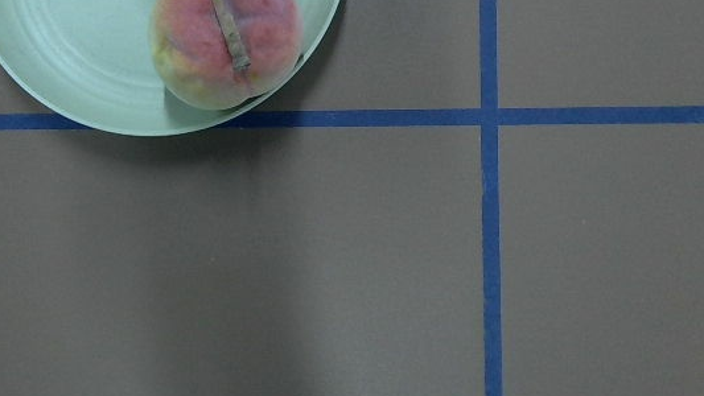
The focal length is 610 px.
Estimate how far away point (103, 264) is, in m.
0.380
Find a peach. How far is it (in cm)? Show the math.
Pixel: (225, 20)
Endpoints: (153, 63), (293, 1)
Apparent size = sqrt((293 - 153)^2 + (63 - 1)^2) = 153 px
Real size: about 7.9 cm
Distance from the camera = focal length * real size / apparent size = 610 * 7.9 / 153 = 31.5 cm
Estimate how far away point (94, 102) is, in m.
0.363
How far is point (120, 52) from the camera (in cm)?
37.7
